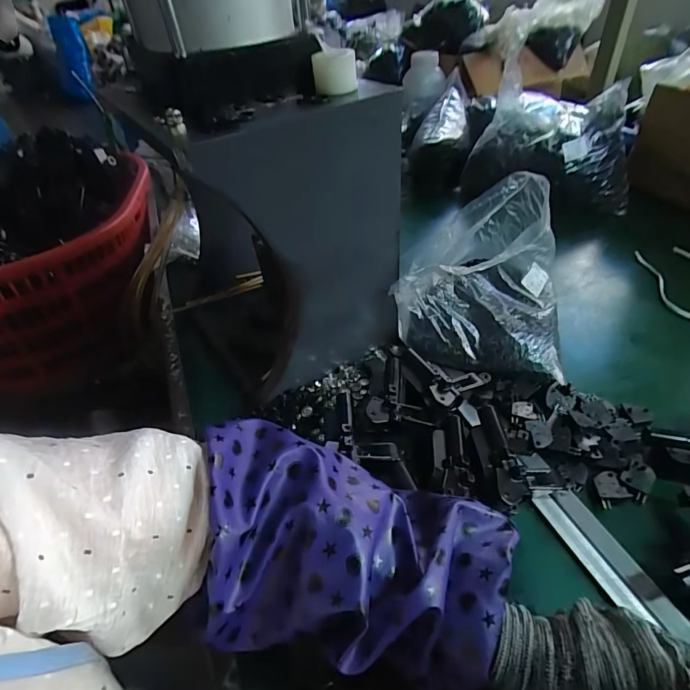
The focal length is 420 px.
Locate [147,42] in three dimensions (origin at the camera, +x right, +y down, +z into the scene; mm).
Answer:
(-163, -249, 349)

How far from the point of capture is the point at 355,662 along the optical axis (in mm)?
218

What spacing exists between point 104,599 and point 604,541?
358mm

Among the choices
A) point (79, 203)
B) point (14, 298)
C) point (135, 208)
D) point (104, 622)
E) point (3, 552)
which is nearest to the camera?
point (3, 552)

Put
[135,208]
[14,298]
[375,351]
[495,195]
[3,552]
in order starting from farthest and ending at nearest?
[135,208] > [14,298] > [375,351] > [495,195] > [3,552]

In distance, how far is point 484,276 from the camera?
499 mm

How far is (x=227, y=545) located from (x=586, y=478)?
33.1 centimetres

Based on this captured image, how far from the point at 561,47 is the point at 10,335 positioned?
139.5cm

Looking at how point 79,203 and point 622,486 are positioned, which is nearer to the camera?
point 622,486

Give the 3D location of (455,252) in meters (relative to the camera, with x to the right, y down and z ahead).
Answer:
(0.124, -0.104, 0.477)

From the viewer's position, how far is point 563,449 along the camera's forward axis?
402mm

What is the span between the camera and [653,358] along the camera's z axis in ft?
1.720

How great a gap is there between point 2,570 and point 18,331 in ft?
2.296

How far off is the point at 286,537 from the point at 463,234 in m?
0.366

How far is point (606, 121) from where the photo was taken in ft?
2.442

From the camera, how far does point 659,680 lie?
20.9 cm

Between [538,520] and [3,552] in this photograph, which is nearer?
[3,552]

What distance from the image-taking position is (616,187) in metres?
0.749

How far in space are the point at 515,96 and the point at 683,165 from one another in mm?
311

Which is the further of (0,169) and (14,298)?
(0,169)

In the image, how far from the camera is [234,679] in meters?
0.300

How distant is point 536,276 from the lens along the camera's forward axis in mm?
510

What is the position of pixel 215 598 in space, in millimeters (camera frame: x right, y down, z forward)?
(-65, 128, 214)
